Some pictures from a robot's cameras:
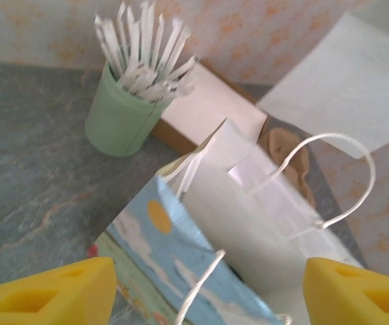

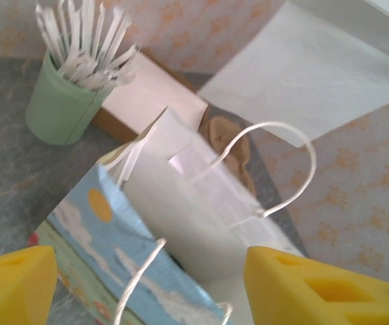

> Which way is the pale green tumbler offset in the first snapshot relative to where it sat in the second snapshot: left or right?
right
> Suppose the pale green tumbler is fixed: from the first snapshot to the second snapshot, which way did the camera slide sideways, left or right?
right
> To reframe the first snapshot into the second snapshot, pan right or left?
right
